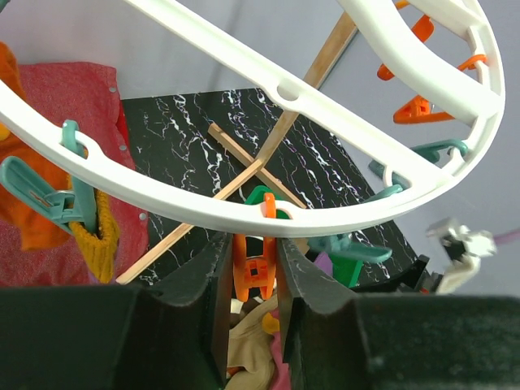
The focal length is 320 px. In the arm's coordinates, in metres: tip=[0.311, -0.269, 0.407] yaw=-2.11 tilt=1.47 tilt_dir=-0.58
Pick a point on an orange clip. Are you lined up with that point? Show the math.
Orange clip: pixel (255, 271)
Spot straight below the gripper: (257, 239)
Gap right in the image: about 0.000 m
Gap up in the image: about -0.016 m
Image right, in the arm's axes = (cos(yaw), sin(yaw)) = (cos(-2.11), sin(-2.11)) = (-0.513, -0.858)
Image up, in the arm's axes = (-sin(yaw), cos(yaw)) = (0.858, -0.513)
Move = gap right * image right + gap up * image up = 0.000 * (-0.513, -0.858) + (-0.016) * (0.858, -0.513) = (-0.014, 0.008) m
Target = tip + move = (0.311, -0.269) + (-0.014, 0.008) = (0.297, -0.261) m
Length of the move = sqrt((-0.014)^2 + 0.008^2) = 0.016 m
Lined up (within 0.02 m)? 0.016 < 0.02, so yes
